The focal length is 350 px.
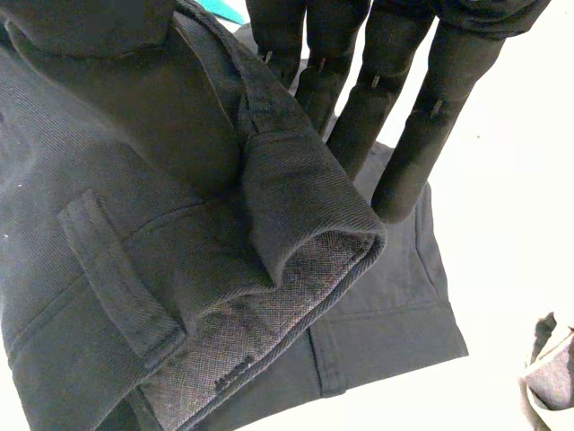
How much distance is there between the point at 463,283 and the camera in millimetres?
381

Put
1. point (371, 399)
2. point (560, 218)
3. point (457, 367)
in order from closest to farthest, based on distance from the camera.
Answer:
point (371, 399)
point (457, 367)
point (560, 218)

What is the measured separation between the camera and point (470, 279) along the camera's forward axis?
39.7cm

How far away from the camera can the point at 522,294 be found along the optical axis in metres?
0.454

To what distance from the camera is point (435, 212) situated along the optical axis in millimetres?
473

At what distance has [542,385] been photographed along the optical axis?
0.929ft

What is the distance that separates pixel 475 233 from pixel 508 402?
273 mm

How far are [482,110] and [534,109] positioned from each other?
2.86 inches

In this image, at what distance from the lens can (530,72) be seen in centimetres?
54.0

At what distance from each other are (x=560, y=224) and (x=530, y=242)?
0.053 m

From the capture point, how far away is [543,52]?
526 millimetres

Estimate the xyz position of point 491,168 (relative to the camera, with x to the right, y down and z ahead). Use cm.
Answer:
(35.6, -7.6, 60.0)

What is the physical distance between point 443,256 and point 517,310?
119 mm

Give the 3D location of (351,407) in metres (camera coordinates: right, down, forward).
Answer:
(0.039, 0.114, 0.206)

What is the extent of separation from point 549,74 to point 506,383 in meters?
0.469

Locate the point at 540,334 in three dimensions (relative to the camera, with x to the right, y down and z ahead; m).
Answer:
(0.278, 0.132, 0.379)

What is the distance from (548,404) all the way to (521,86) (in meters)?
0.472

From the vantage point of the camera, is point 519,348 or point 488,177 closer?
point 519,348

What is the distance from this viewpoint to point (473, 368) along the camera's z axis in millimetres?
292

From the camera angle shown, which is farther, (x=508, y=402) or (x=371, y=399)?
(x=508, y=402)

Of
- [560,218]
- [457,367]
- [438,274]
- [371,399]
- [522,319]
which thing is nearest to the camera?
[371,399]

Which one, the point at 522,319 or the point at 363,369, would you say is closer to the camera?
the point at 363,369

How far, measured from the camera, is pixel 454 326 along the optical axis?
0.303 metres
